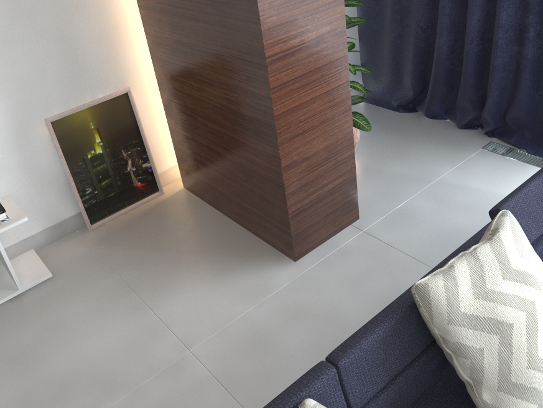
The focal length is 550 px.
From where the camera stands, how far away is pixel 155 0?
2.60 m

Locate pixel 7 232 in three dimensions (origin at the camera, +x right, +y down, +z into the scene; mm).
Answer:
(-1406, 152, 2926)

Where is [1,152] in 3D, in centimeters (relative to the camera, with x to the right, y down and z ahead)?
(-137, -26, 274)

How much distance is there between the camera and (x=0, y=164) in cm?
276

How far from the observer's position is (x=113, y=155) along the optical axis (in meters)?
3.11

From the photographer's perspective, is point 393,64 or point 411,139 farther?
point 393,64

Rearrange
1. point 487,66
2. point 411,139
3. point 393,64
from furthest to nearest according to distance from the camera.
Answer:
point 393,64, point 411,139, point 487,66

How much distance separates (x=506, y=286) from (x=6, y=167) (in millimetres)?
2397

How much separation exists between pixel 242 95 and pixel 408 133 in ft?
5.22

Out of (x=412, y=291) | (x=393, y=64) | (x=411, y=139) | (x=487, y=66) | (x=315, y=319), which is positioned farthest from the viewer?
(x=393, y=64)

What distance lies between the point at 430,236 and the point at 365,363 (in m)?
1.37

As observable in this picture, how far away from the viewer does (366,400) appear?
1503mm

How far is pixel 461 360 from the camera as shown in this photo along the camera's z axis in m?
1.47

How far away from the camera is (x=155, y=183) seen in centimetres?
334

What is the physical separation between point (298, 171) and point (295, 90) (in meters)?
0.39

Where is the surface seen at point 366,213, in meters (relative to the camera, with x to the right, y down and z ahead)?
(0.50, 0.05, 2.94)

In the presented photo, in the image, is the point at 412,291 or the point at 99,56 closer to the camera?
the point at 412,291

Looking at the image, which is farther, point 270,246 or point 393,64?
point 393,64

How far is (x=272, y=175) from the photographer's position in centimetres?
249

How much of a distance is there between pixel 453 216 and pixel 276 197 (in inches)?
37.3

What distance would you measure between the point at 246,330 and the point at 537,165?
1900 millimetres

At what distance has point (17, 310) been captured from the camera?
8.80ft

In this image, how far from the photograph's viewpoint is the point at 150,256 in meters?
2.89
